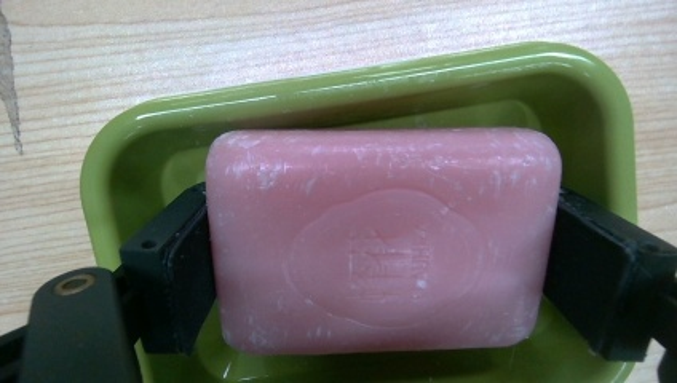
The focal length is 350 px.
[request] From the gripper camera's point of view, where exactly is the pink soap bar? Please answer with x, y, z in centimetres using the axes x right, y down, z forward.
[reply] (0.9, 0.8, 7.1)
